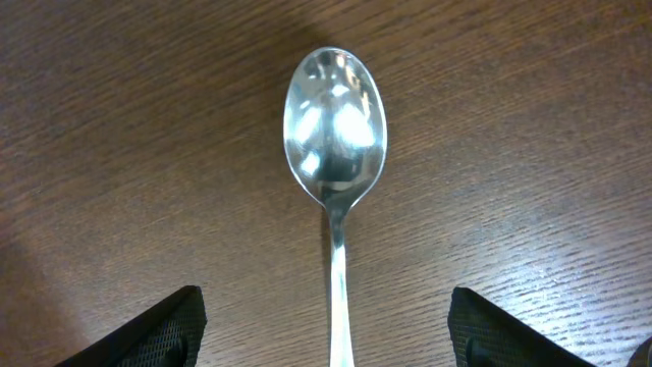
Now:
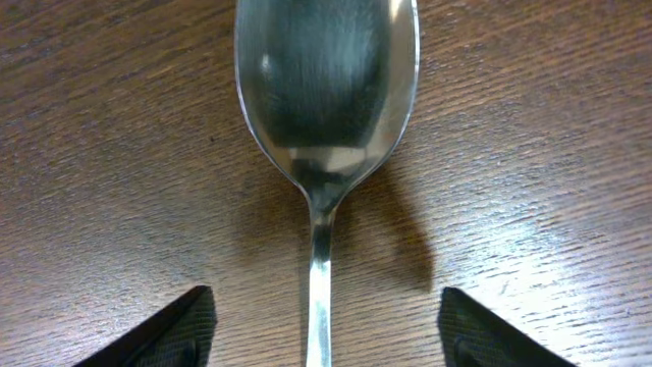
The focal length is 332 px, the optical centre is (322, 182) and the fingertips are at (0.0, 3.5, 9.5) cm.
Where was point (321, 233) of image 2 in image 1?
[337, 233]
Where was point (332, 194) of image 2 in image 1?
[343, 206]
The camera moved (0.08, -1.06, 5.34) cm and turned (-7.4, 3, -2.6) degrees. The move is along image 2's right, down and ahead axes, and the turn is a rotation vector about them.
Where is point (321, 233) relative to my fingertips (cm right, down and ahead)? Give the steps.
Match in image 1: (337, 233)
Lens distortion: small
With the camera's turn undone = (337, 233) rotated by (7.4, -3, 2.6) degrees = (318, 190)
Parallax in y = 190 - 233 = -43 px
Pixels from centre = 190 - 182 = 8 px
Depth = (focal length * move down - pixels from centre * move ahead) / parallax = (332 * (-1.06) - 8 * 5.34) / (-43) = (-351.92 - 42.72) / (-43) = -394.64 / (-43) = 9.2 cm
Right of the camera = (x - centre x) * depth / focal length = (321 - 322) * 9.2 / 332 = 0.0 cm
Down from the camera = (y - centre y) * depth / focal length = (233 - 182) * 9.2 / 332 = 1.4 cm
Offset = (right, down, depth) - fingertips = (0.0, 1.4, 9.2) - (0.0, 3.5, 9.5) = (0.0, -2.1, -0.3) cm
Between the fingers? no
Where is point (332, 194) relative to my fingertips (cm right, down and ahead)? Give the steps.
Match in image 1: (343, 206)
Lens distortion: small
With the camera's turn undone = (343, 206) rotated by (7.4, -3, 2.6) degrees = (325, 164)
Parallax in y = 164 - 194 = -30 px
Pixels from centre = 164 - 182 = -18 px
Depth = (focal length * move down - pixels from centre * move ahead) / parallax = (332 * (-1.06) - (-18) * 5.34) / (-30) = (-351.92 - (-96.12)) / (-30) = -255.8 / (-30) = 8.5 cm
Right of the camera = (x - centre x) * depth / focal length = (332 - 322) * 8.5 / 332 = 0.3 cm
Down from the camera = (y - centre y) * depth / focal length = (194 - 182) * 8.5 / 332 = 0.3 cm
Offset = (right, down, depth) - fingertips = (0.3, 0.3, 8.5) - (0.0, 3.5, 9.5) = (0.3, -3.2, -1.0) cm
Between the fingers? no
